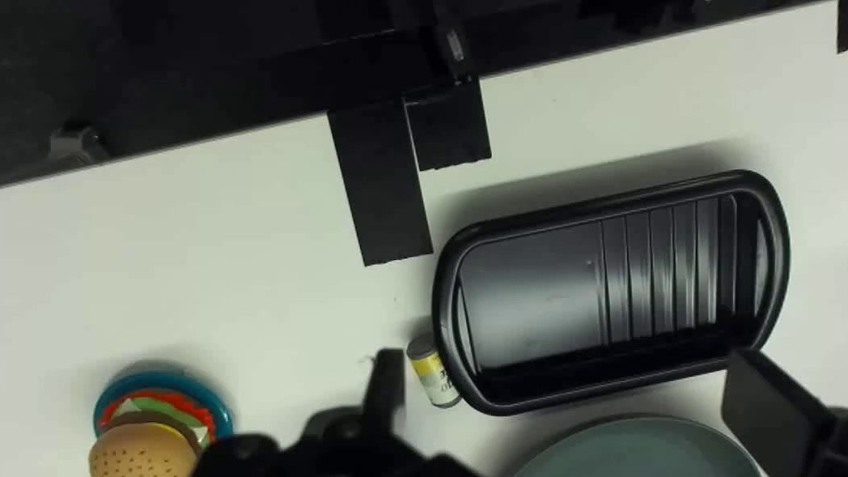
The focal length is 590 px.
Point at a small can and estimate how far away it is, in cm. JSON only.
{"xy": [422, 353], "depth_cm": 42.4}
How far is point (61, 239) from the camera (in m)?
0.39
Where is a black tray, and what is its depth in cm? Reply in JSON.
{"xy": [602, 294], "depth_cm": 44.5}
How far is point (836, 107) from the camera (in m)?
0.41
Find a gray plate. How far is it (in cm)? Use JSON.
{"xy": [642, 458], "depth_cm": 51.2}
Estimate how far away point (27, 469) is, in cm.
45.8
